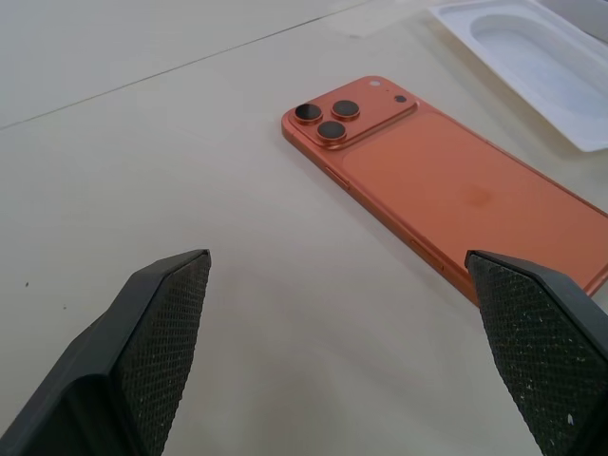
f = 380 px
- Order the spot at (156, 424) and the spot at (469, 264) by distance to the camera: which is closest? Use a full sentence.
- Between the spot at (156, 424) and the spot at (469, 264), the one more in the foreground is the spot at (156, 424).
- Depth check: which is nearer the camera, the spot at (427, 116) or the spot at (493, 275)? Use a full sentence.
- Of the spot at (427, 116) and the spot at (493, 275), the camera is closer to the spot at (493, 275).
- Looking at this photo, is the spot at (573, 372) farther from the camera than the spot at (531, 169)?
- No
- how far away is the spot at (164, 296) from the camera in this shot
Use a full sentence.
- The spot at (164, 296) appears at a camera distance of 72 mm.
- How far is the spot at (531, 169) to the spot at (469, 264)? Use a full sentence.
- As the crow flies, the spot at (531, 169) to the spot at (469, 264) is 107 mm.
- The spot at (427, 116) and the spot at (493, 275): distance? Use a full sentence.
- As the crow flies, the spot at (427, 116) to the spot at (493, 275) is 138 mm.
